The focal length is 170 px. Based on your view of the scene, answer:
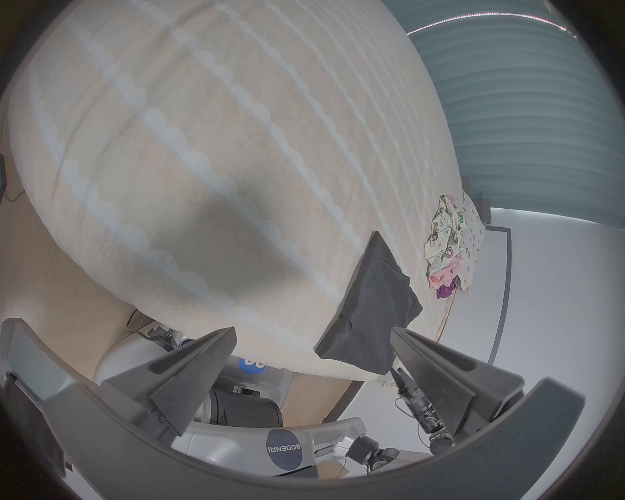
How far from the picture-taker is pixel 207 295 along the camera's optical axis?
0.414 ft

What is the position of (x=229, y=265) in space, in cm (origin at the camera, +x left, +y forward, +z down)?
(7.0, 13.5, 1.3)

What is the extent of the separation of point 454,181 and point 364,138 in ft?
3.169

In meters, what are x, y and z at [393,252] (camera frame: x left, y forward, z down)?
(-0.162, 0.316, 0.004)

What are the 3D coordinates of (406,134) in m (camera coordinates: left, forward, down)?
(-0.220, 0.313, -0.269)

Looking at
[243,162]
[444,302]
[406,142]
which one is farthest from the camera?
[444,302]

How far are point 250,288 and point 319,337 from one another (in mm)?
126

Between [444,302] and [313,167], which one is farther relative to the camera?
[444,302]

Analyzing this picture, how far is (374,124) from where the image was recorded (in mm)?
236

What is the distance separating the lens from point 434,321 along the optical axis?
2.479 ft

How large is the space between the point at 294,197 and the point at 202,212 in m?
0.087

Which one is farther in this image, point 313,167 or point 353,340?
point 353,340

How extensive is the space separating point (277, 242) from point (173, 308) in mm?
110

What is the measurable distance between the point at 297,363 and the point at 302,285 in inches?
4.55

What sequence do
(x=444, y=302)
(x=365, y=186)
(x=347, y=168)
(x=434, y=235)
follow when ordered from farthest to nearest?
(x=444, y=302)
(x=434, y=235)
(x=365, y=186)
(x=347, y=168)

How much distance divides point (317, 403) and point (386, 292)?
1257 millimetres

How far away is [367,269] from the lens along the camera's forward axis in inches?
9.06

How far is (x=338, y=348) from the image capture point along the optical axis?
0.206 metres

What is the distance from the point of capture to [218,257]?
0.129 metres

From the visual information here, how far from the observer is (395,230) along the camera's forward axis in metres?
0.312

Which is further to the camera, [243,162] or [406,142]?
[406,142]

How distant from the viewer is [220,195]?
123 millimetres

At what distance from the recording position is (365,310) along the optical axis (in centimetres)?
22.6
